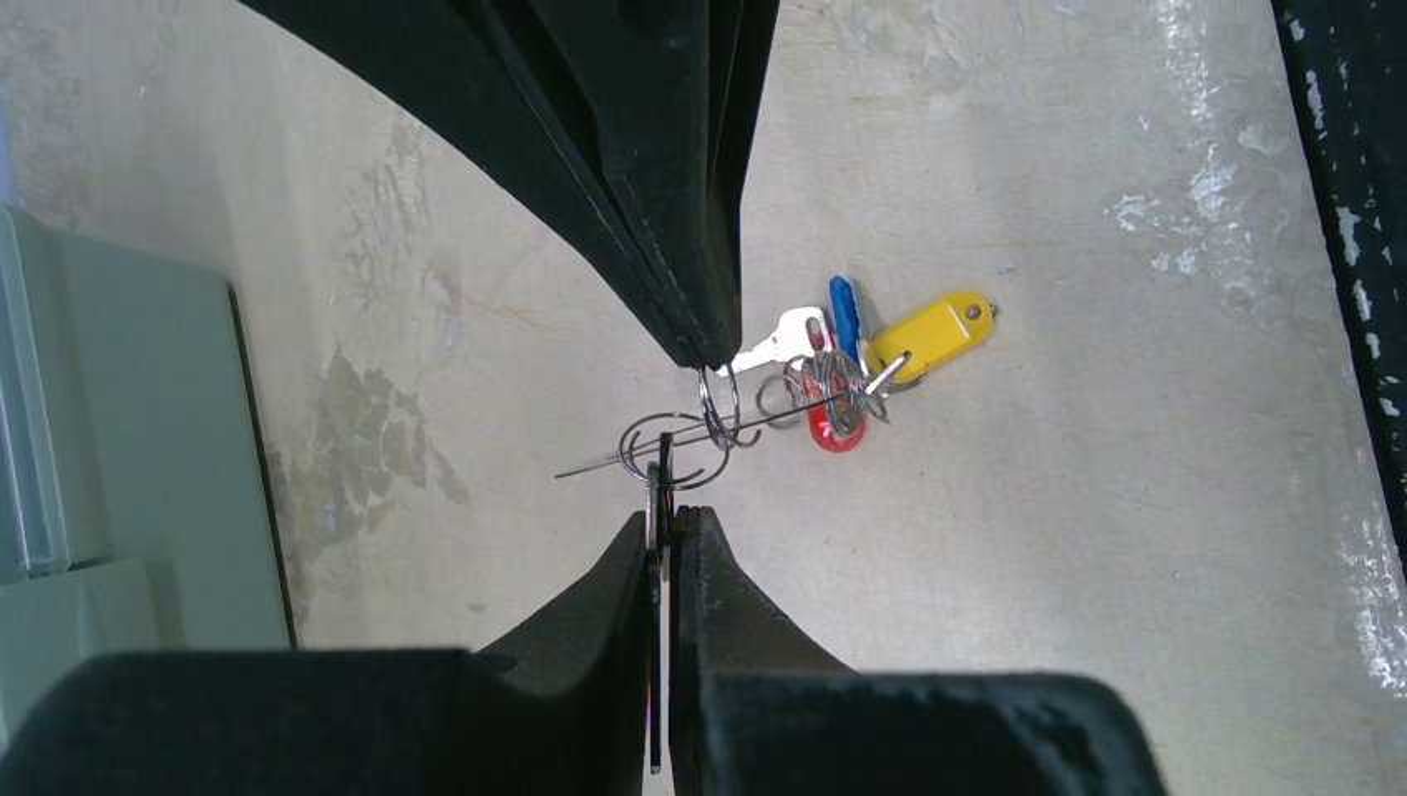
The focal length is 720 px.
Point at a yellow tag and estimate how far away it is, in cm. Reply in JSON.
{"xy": [949, 324], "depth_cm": 26.8}
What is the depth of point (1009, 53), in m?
0.26
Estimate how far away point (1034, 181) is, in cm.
26.3
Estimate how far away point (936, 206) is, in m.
0.28
